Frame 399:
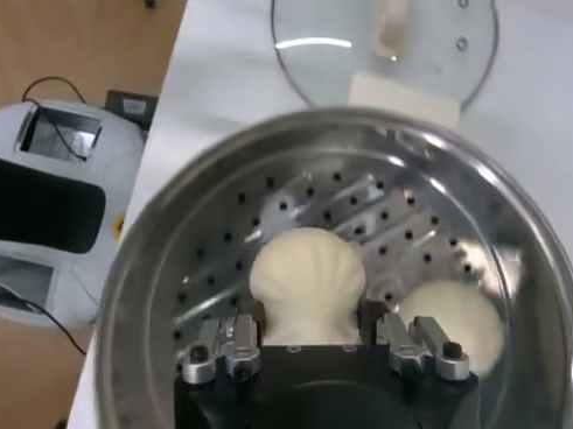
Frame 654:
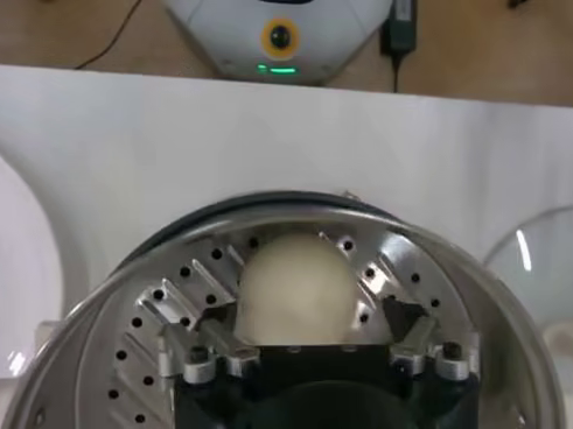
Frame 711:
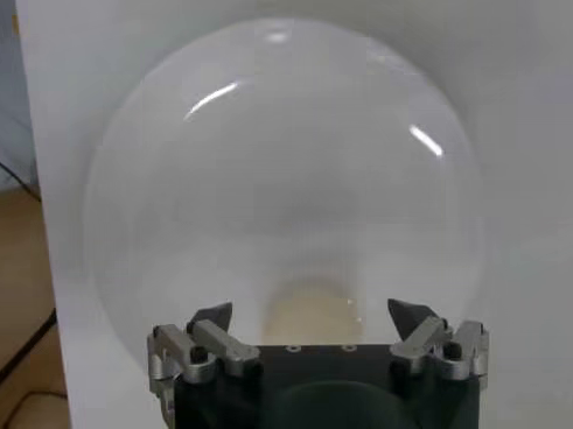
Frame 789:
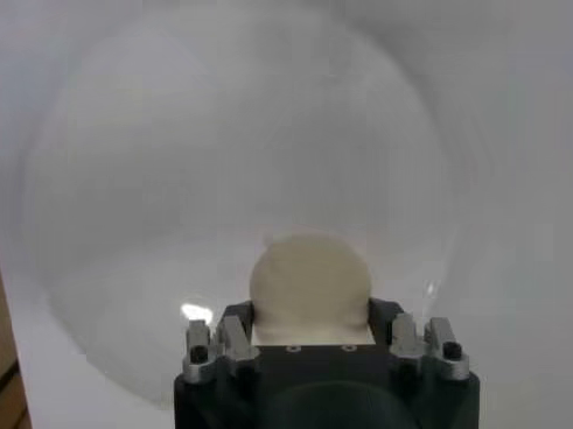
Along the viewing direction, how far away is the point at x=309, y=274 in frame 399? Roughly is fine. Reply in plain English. Estimated at 23 cm.
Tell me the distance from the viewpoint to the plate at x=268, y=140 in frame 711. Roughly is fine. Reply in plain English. Somewhere near 30 cm.
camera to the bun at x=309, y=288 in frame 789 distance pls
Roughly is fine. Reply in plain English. Estimated at 22 cm.
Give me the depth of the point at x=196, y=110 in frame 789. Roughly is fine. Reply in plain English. That's 29 cm.
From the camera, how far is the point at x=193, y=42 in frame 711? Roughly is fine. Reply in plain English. 30 cm or so.
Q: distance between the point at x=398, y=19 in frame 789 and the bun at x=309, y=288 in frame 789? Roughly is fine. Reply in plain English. ~24 cm
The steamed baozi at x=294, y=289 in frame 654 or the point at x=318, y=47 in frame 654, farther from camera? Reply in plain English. The point at x=318, y=47 in frame 654, I'd say.
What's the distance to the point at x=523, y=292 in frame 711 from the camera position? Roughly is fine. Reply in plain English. Looks like 35 cm.
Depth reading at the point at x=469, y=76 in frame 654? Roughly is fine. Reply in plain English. It's about 113 cm away.
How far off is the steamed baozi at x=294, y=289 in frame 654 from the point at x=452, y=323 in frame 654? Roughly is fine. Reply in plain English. 14 cm
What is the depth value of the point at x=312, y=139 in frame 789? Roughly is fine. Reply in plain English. Somewhere near 30 cm.
